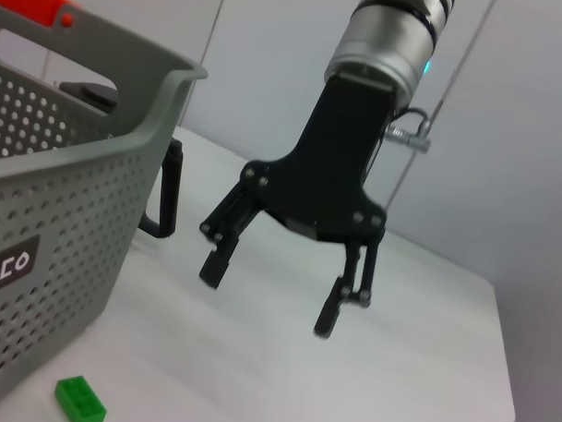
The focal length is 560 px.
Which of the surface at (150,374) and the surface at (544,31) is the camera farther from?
surface at (544,31)

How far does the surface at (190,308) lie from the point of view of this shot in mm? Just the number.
467

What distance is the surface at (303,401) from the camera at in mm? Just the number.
417

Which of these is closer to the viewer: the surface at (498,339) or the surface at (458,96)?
surface at (498,339)

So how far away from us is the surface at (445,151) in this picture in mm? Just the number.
864

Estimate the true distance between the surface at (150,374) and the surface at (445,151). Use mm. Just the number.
625

